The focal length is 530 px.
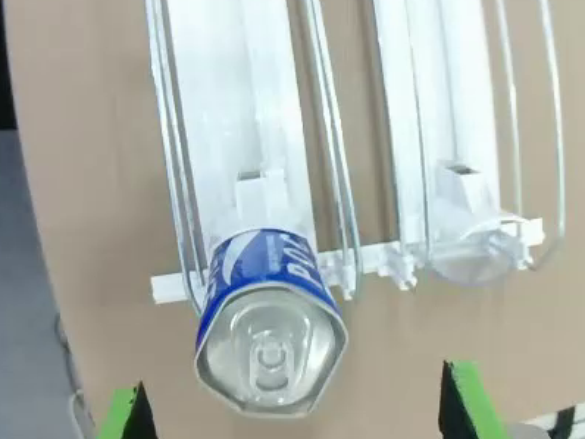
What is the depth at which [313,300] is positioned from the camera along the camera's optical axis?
0.170 m

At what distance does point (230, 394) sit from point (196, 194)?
0.481 feet

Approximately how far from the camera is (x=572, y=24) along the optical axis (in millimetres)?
299

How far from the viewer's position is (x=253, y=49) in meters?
0.283

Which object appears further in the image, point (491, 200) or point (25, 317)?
point (25, 317)

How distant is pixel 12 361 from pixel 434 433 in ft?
4.196

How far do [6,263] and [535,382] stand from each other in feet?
4.106

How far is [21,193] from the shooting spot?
1.182m

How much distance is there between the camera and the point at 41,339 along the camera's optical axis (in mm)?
1262

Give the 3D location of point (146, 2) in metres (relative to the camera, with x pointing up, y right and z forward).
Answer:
(0.124, -0.082, 0.277)

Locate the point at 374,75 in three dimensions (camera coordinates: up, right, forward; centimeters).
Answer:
(8.3, 4.7, 29.5)

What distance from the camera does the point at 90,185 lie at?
11.68 inches

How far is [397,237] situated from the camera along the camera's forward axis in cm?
31.5

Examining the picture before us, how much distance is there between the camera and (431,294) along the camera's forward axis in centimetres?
32.9

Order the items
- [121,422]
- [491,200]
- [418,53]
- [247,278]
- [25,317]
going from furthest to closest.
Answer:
[25,317] > [418,53] > [491,200] > [247,278] > [121,422]

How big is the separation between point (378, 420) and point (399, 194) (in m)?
0.159

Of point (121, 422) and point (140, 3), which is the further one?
point (140, 3)

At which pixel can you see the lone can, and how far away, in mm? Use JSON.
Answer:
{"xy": [269, 336], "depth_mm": 172}
